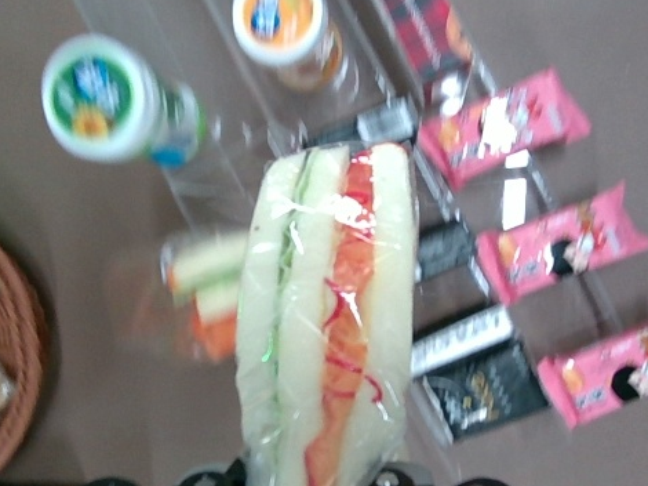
Operator: distance from the wrapped sandwich @ (330,334) to the green-lidded cup @ (102,98)? A rough figure will do.
Robot: 21 centimeters.
Operator: distance from the surface at (574,242) to the orange-lidded cup @ (280,11)? A rough figure will do.
Robot: 26 centimeters.
Operator: distance from the surface at (557,325) to the surface at (335,325)? A rough figure will do.
Robot: 40 centimeters.
Operator: distance from the surface at (244,73) to the surface at (451,57)? A rough figure will do.
Robot: 21 centimeters.
Operator: distance from the surface at (139,376) to the surface at (33,292)? A rough figure will do.
Robot: 13 centimeters.
Operator: Find which of the green-lidded cup @ (102,98) and the wrapped sandwich @ (330,334) lies farther from the camera.
Robot: The green-lidded cup.
Operator: Say which is more distant from the camera: the surface at (557,325) or the orange-lidded cup @ (280,11).
Robot: The surface at (557,325).
Operator: Work out which of the surface at (139,376) and the surface at (574,242) is closer to the camera.
Robot: The surface at (574,242).
